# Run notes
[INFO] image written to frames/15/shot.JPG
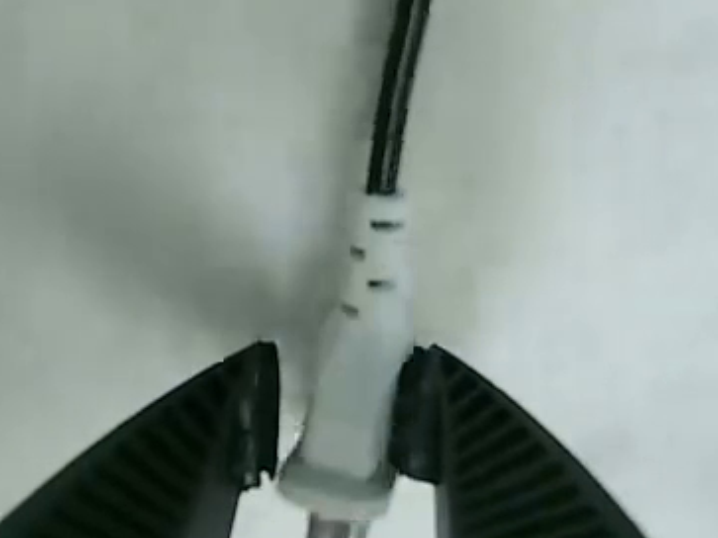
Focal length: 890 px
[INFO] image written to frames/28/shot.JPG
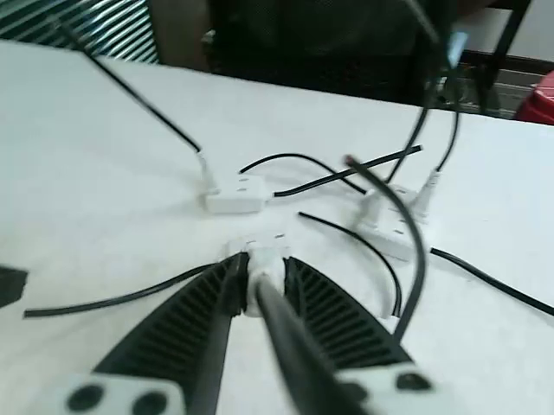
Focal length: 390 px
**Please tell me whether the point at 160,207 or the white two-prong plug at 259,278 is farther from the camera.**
The point at 160,207

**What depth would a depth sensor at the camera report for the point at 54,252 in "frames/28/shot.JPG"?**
About 30.4 centimeters

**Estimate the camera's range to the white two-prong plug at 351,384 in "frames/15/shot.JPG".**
About 11.7 centimeters

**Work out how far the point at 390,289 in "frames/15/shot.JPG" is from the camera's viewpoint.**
About 11.5 centimeters

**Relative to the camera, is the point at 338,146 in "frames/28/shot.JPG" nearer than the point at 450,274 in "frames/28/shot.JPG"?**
No

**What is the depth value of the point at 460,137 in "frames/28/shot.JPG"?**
About 40.6 centimeters

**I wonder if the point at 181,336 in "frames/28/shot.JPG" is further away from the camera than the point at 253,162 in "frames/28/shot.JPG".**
No

